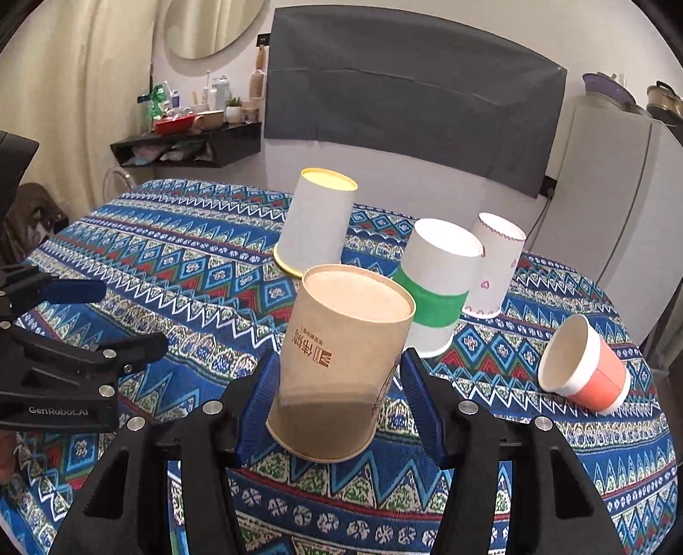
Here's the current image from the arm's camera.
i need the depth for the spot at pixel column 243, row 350 About 18.9 centimetres
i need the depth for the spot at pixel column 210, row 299 About 22.5 centimetres
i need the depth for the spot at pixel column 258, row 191 About 43.4 centimetres
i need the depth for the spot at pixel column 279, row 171 About 109.0 centimetres
